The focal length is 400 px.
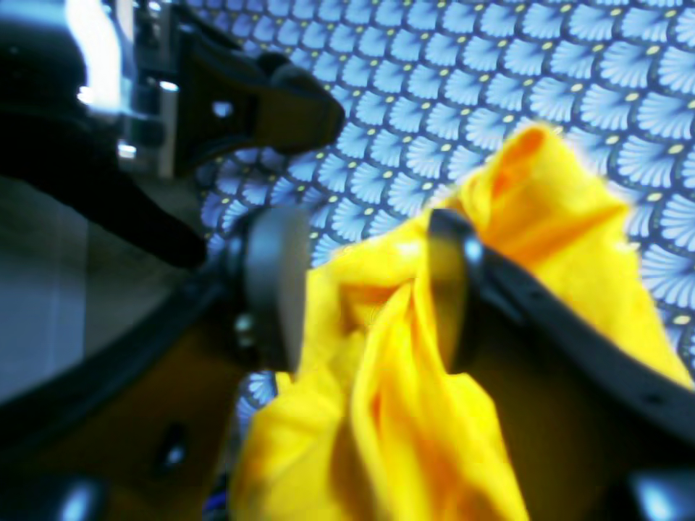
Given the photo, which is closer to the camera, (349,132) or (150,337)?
(150,337)

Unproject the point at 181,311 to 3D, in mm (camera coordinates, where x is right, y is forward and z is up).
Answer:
(-32, 78, -10)

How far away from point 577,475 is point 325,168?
23.6 centimetres

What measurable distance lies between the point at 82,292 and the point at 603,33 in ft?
5.20

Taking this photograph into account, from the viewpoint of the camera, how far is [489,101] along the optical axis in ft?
0.79

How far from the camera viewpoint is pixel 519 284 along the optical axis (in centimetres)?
8.0

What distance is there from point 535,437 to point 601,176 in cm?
17.9

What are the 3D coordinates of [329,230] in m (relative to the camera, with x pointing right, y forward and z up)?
(-0.012, 0.256, 0.019)

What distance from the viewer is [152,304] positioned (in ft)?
4.14

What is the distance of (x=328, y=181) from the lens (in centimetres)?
26.8

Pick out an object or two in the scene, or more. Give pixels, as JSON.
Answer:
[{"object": "T-shirt", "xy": [552, 209]}]

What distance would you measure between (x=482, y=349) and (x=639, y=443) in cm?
3.9

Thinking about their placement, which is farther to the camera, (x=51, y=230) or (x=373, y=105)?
(x=51, y=230)

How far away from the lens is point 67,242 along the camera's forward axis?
141.6 centimetres

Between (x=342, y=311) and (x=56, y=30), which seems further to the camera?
(x=342, y=311)

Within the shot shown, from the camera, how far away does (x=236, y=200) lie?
29.1 centimetres

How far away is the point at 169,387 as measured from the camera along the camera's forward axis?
70 mm

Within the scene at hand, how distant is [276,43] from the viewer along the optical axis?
0.32 m
